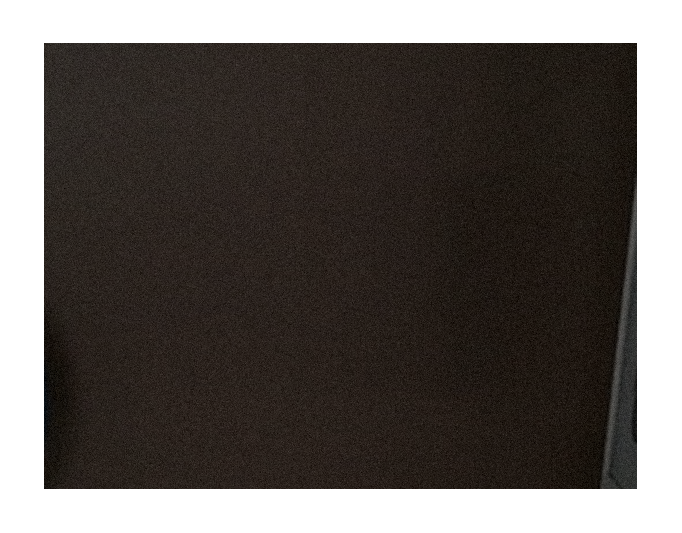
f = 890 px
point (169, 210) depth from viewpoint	596 millimeters.
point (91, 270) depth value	600 millimeters.
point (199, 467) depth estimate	605 millimeters.
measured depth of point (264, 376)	600 millimeters.
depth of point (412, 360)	594 millimeters.
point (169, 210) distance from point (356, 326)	146 millimeters.
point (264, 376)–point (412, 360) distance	100 millimeters.
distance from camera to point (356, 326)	595 millimeters.
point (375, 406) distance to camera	597 millimeters.
